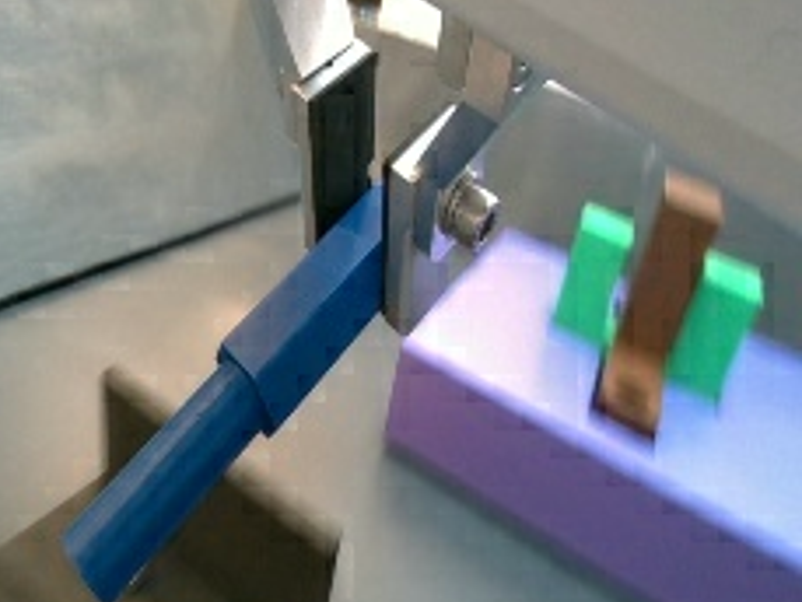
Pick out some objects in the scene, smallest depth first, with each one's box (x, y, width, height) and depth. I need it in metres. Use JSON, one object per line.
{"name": "metal screw", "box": [438, 172, 59, 76], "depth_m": 0.121}
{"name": "green block", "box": [669, 252, 94, 147], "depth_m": 0.300}
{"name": "brown wooden block", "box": [595, 172, 126, 266], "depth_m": 0.305}
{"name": "green block", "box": [553, 203, 81, 143], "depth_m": 0.327}

